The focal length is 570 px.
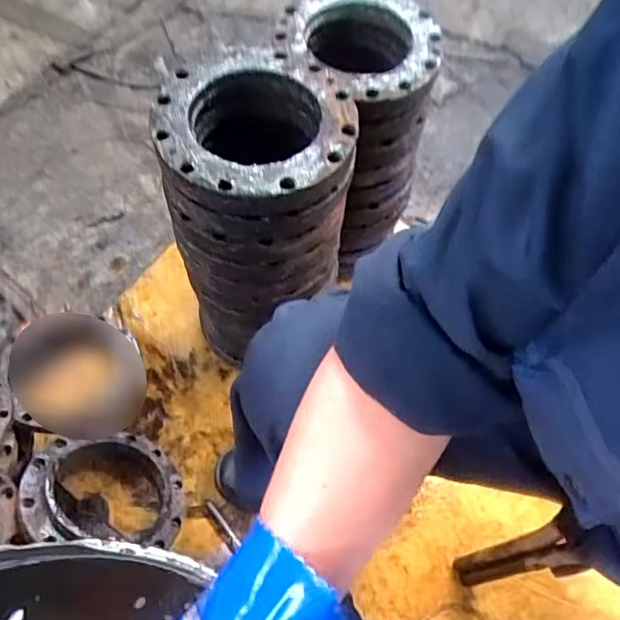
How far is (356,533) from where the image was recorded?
0.286m

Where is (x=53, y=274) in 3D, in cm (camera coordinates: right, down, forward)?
(-43.5, -6.0, 96.7)

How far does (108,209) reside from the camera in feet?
3.401

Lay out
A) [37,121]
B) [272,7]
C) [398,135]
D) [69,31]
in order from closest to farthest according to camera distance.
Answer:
[398,135] < [37,121] < [69,31] < [272,7]

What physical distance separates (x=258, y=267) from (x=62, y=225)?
0.585 meters

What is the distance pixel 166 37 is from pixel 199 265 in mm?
1071

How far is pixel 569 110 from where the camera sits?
0.672ft

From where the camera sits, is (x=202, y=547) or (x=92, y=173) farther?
(x=92, y=173)

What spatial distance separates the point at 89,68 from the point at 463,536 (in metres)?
1.224

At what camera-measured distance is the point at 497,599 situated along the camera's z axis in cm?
73.9

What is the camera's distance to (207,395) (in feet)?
2.749

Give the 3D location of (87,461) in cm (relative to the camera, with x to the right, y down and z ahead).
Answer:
(-30.9, 21.1, 79.3)

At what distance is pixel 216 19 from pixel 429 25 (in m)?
0.864

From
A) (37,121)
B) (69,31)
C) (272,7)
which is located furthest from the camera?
(272,7)

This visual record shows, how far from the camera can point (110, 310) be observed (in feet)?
2.988

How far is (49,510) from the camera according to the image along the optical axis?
26.00 inches

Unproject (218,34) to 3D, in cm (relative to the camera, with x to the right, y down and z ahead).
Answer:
(-23.6, -71.1, 147.0)

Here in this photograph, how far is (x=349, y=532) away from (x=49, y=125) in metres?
1.189

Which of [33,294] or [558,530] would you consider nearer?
[558,530]

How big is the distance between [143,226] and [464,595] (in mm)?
772

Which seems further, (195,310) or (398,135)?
(195,310)

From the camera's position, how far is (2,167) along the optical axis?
1.122 metres

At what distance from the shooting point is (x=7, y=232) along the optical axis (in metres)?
1.021
